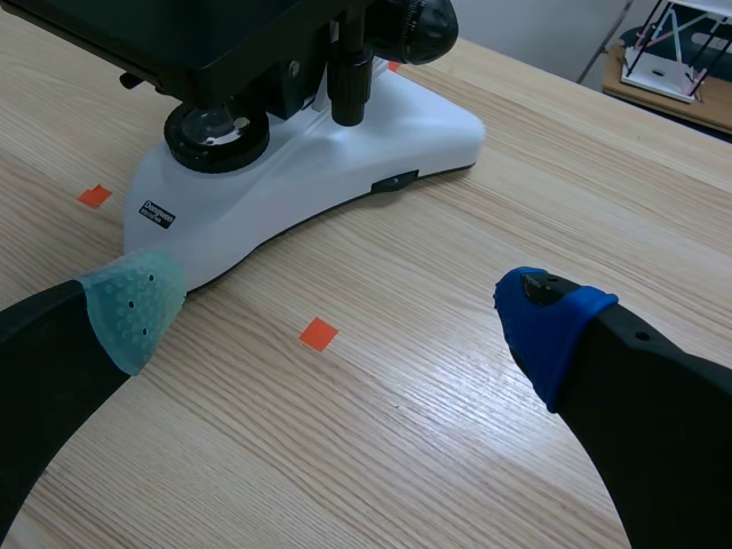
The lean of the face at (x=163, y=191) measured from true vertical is 67°.
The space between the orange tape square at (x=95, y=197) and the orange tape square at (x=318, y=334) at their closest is 7.7 inches.
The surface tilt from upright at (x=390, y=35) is 4°.
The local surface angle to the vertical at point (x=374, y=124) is 72°.
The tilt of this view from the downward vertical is 31°.
